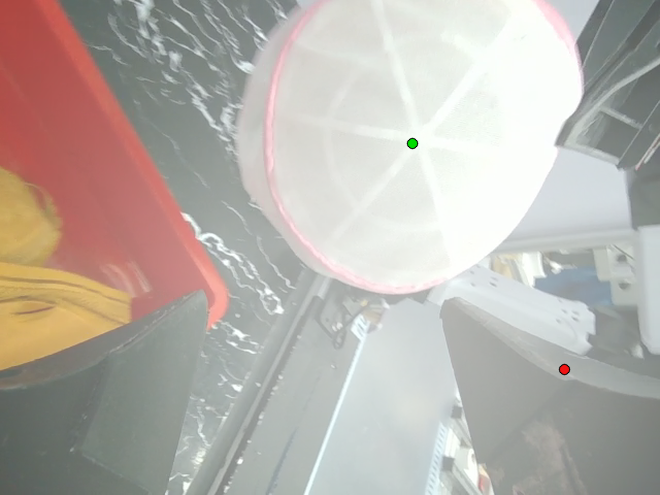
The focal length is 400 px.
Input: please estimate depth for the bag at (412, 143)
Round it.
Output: About 18cm from the camera.
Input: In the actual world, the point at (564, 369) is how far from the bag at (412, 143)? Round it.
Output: Estimated: 12cm.
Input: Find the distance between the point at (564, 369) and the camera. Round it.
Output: The depth is 8cm.
